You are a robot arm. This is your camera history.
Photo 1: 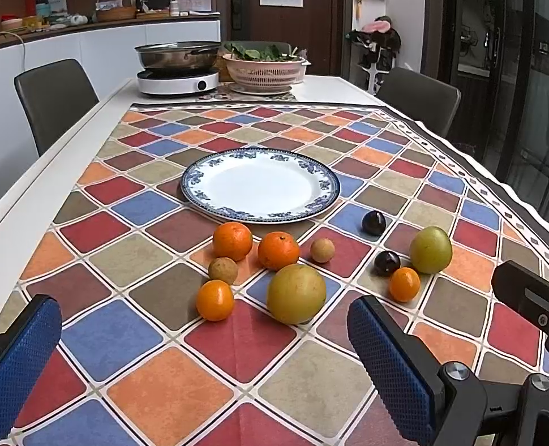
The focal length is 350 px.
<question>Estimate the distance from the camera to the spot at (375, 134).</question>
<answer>approximately 73.6 centimetres</answer>
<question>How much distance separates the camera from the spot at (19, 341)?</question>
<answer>approximately 7.0 centimetres</answer>
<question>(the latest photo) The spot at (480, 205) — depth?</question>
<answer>approximately 49.8 centimetres</answer>
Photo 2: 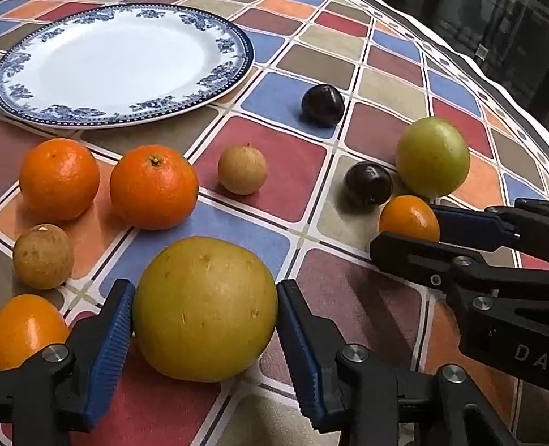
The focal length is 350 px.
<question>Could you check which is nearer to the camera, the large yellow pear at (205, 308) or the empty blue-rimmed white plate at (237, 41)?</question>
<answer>the large yellow pear</answer>
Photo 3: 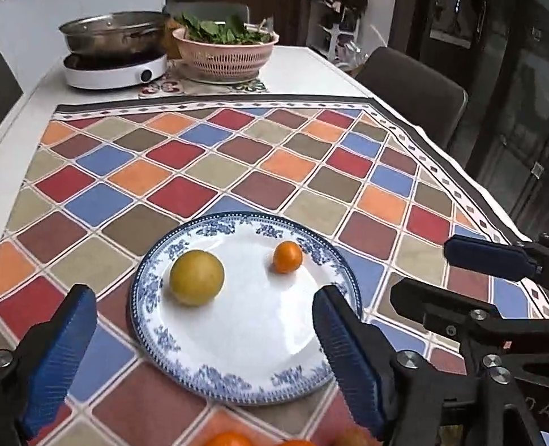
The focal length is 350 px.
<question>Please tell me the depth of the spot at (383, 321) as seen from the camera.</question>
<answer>approximately 33.3 centimetres</answer>
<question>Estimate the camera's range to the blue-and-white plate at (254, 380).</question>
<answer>approximately 26.0 centimetres</answer>
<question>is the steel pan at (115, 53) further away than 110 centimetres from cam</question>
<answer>no</answer>
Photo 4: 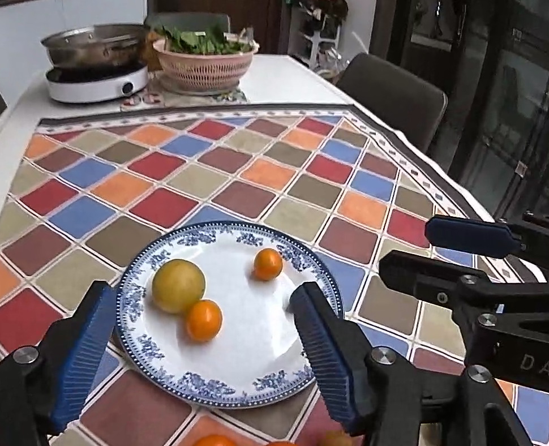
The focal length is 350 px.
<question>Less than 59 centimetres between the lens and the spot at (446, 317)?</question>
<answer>yes</answer>
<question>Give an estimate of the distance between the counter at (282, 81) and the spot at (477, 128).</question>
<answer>approximately 101.6 centimetres</answer>
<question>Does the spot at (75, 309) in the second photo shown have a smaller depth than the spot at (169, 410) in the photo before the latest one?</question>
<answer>yes</answer>
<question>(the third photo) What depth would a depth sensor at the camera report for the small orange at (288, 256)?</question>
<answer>approximately 34.6 centimetres</answer>
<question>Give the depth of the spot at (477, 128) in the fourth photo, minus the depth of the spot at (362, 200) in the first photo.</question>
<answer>87.7 centimetres</answer>
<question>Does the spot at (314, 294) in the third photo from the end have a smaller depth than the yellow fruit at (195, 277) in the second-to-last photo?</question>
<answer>yes</answer>
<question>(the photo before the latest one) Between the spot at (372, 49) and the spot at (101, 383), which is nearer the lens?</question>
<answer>the spot at (101, 383)</answer>
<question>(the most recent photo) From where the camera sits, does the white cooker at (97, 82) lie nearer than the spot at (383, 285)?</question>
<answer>no</answer>
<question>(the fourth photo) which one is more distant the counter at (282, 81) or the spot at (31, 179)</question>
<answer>the counter at (282, 81)</answer>
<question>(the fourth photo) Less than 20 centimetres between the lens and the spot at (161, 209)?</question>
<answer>no</answer>
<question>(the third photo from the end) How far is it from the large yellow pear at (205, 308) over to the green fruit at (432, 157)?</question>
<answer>approximately 15.3 centimetres</answer>
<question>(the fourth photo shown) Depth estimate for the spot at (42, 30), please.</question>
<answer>approximately 131.3 centimetres</answer>
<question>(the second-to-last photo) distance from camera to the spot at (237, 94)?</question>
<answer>approximately 71.2 centimetres</answer>
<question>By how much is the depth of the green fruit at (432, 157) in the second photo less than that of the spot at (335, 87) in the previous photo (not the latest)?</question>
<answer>65.6 centimetres</answer>
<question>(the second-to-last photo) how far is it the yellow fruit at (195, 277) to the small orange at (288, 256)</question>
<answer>approximately 9.9 centimetres</answer>
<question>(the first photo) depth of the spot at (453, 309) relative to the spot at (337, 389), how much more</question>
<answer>approximately 7.3 centimetres</answer>
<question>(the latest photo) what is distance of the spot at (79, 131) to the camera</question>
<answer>approximately 55.6 centimetres</answer>
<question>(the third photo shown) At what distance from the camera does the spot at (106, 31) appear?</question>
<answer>approximately 55.7 centimetres</answer>
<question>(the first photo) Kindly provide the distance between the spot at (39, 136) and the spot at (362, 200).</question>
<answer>approximately 82.5 centimetres</answer>
